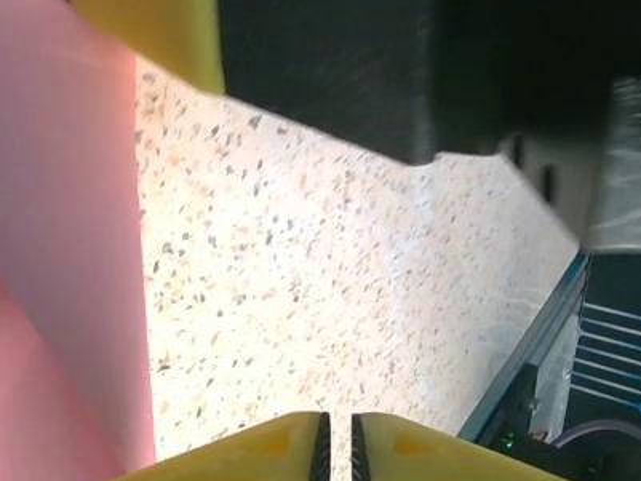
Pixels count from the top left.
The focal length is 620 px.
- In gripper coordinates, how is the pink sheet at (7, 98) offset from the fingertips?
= 57 mm left, 42 mm up and 34 mm forward
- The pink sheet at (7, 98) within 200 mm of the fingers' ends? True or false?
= true
